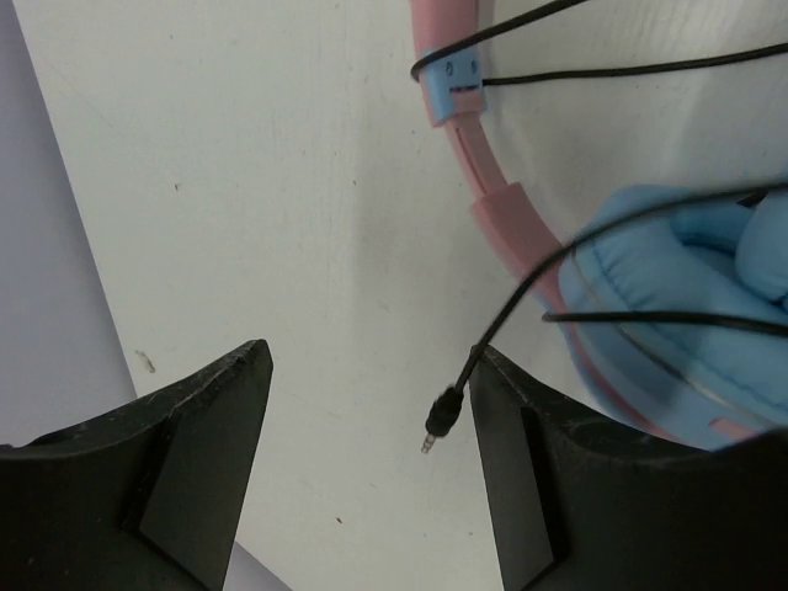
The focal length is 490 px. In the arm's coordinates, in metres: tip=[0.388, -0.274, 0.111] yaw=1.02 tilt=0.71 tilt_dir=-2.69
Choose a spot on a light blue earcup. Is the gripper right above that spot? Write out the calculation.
Light blue earcup: pixel (709, 384)
Going straight down, the gripper lands at: (495, 254)
Gap right in the picture: about 0.085 m
Gap up in the picture: about 0.020 m (as if seen from straight overhead; perspective puts the point's pixel below the landing spot)
Picture right, in the arm's axes = (cos(yaw), sin(yaw)) = (cos(1.02), sin(1.02)) = (0.523, 0.852)
Picture up, in the arm's axes = (-sin(yaw), cos(yaw)) = (-0.852, 0.523)
Move = gap right * picture right + gap up * picture up = 0.085 * (0.523, 0.852) + 0.020 * (-0.852, 0.523) = (0.027, 0.083) m
Target = tip + move = (0.388, -0.274) + (0.027, 0.083) = (0.415, -0.191) m
Length of the move = sqrt(0.027^2 + 0.083^2) = 0.087 m
Lined up (within 0.02 m)? 0.087 >= 0.02, so no
